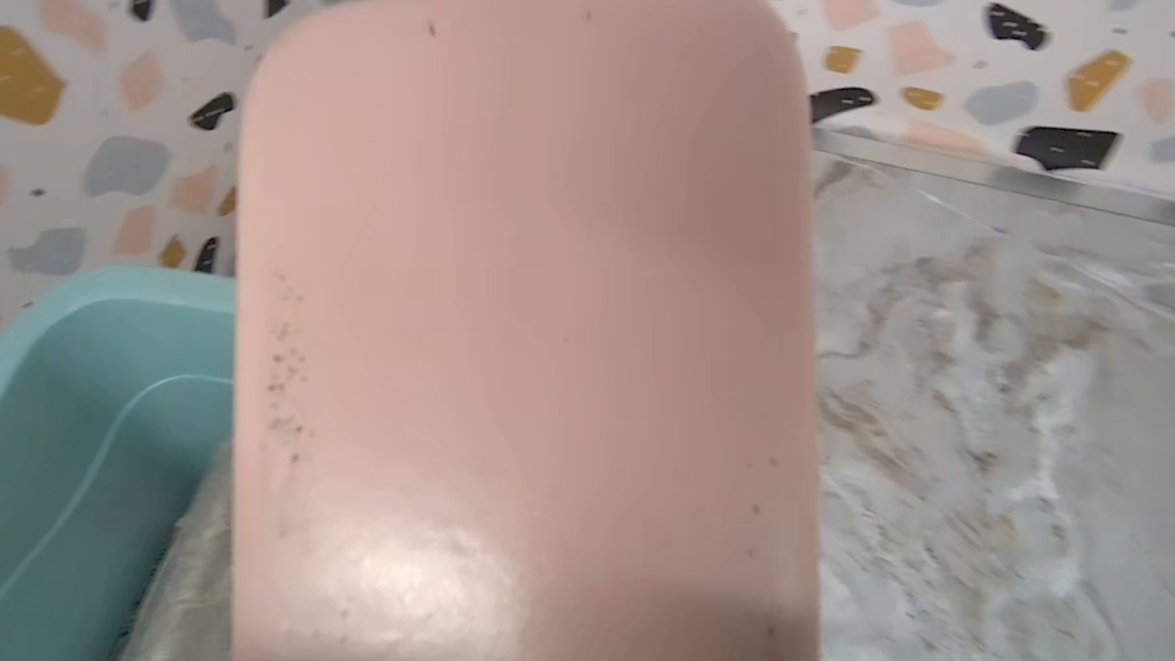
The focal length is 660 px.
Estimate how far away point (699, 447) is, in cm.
6.9
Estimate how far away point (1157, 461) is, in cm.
35.3
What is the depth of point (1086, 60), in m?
0.397
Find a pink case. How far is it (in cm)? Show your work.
Position in the image: (523, 346)
Endpoints: (236, 440), (815, 440)
Size in the image = 815 − 236 = 579 px
True size ≈ 6.4 cm
Distance from the camera = focal length × true size / size in the image = 660 × 6.4 / 579 = 7.3 cm
